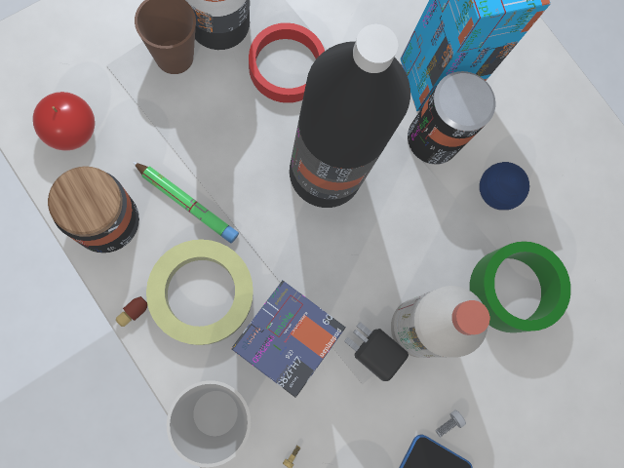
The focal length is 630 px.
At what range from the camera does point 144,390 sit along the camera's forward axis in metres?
1.514

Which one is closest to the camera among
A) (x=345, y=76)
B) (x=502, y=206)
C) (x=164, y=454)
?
(x=345, y=76)

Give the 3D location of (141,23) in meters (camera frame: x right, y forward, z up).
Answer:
(-0.187, 0.689, 0.231)

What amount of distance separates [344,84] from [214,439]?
1.308 ft

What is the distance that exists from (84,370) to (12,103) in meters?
0.939

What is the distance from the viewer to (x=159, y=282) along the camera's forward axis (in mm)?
681

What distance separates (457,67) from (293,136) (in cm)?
20.5

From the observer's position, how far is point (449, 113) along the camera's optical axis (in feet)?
2.112

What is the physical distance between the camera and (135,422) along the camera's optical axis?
1.498 meters

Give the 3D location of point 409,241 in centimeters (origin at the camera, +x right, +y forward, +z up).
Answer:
(11.6, 74.0, -0.9)

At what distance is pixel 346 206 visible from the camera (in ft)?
2.430

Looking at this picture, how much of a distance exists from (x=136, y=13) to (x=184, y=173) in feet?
0.593

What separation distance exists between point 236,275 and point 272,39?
0.972ft

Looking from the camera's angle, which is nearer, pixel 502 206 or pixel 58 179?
pixel 58 179

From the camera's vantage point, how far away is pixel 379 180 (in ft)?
2.463

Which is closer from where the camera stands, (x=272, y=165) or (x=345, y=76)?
(x=345, y=76)

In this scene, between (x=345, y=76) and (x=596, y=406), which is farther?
(x=596, y=406)

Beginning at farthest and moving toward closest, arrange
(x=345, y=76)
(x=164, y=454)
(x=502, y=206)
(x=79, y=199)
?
(x=164, y=454)
(x=502, y=206)
(x=79, y=199)
(x=345, y=76)

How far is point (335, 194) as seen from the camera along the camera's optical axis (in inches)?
26.71

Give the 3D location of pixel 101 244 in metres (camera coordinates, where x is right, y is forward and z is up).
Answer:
(-0.219, 0.653, -0.011)

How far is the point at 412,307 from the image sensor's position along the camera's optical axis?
0.635m

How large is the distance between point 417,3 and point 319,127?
1.232ft

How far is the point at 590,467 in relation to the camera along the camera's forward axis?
2.327ft
